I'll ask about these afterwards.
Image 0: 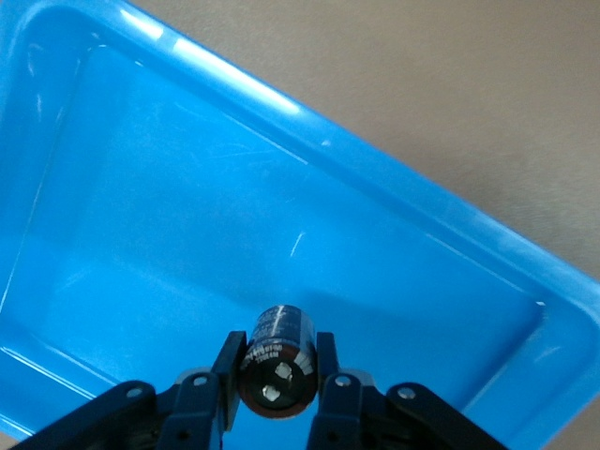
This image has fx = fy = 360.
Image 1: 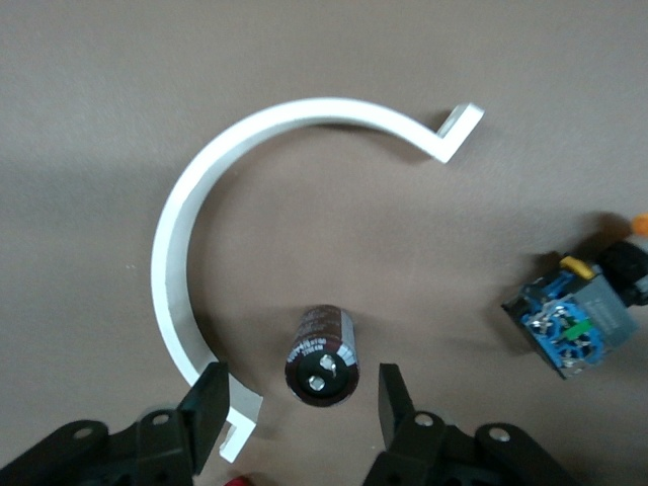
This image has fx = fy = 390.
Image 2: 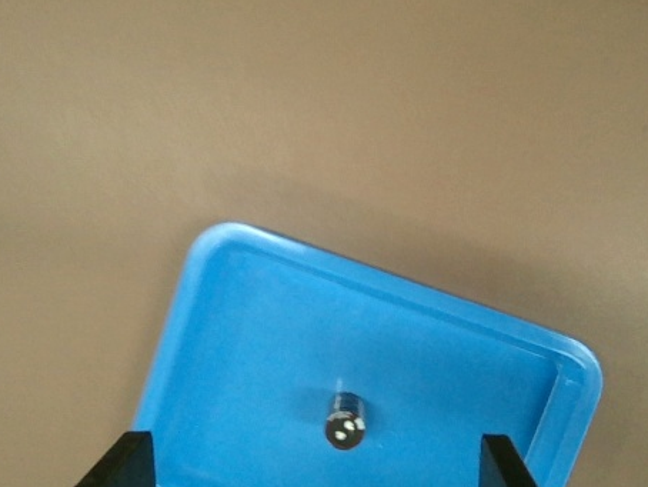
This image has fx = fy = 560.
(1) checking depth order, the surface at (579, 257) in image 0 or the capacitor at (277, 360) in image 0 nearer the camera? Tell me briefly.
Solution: Looks like the capacitor at (277, 360) in image 0.
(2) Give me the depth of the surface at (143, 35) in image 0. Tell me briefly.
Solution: It's roughly 155mm from the lens.
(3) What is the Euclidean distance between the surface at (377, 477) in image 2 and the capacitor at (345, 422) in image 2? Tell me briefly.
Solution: I'd say 86mm.
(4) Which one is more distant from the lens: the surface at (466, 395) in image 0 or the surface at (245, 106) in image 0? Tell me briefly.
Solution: The surface at (466, 395) in image 0, I'd say.
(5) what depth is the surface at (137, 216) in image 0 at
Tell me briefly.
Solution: Looks like 211mm.
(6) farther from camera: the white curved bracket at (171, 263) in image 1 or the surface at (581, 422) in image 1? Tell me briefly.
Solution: My answer is the surface at (581, 422) in image 1.
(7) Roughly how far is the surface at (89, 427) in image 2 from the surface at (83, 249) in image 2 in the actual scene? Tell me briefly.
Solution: Straight line: 151mm.
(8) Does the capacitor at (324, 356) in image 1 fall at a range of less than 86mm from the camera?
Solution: no
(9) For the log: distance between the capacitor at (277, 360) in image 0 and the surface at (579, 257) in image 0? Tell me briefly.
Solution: Roughly 173mm in a straight line.
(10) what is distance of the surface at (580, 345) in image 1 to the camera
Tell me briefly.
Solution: Its depth is about 171mm.
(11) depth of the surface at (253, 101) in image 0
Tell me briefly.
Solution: It's about 156mm away.
